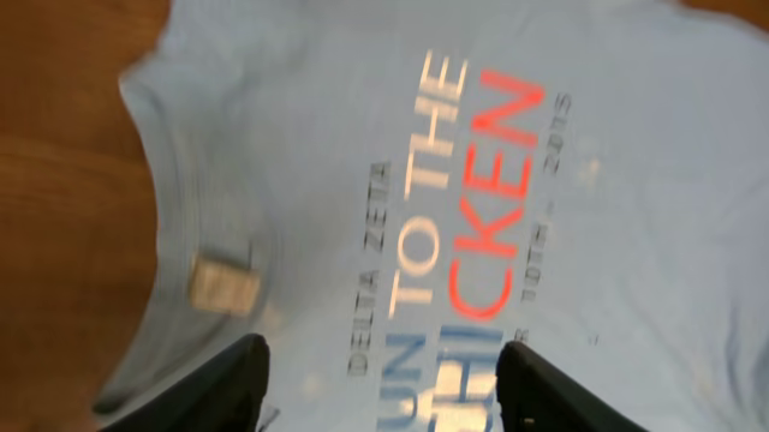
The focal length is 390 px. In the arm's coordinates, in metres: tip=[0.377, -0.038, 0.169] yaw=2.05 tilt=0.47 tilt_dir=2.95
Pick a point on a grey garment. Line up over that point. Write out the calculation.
Grey garment: at (276, 90)
Going straight down, the gripper lands at: (306, 244)
Error right in the picture ≈ -0.018 m
Error up in the picture ≈ 0.097 m
Picture right, in the arm's axes = (cos(yaw), sin(yaw)) = (cos(2.05), sin(2.05)) = (-0.461, 0.887)
Picture up, in the arm's axes = (-sin(yaw), cos(yaw)) = (-0.887, -0.461)
Move = error right × picture right + error up × picture up = -0.018 × (-0.461, 0.887) + 0.097 × (-0.887, -0.461) = (-0.078, -0.061) m
Target = tip + move = (0.377, -0.038) + (-0.078, -0.061) = (0.299, -0.099) m
Distance to move = √((-0.078)² + (-0.061)²) = 0.099 m
Lined up to begin with (within 0.02 m)? 0.099 ≥ 0.02, so no
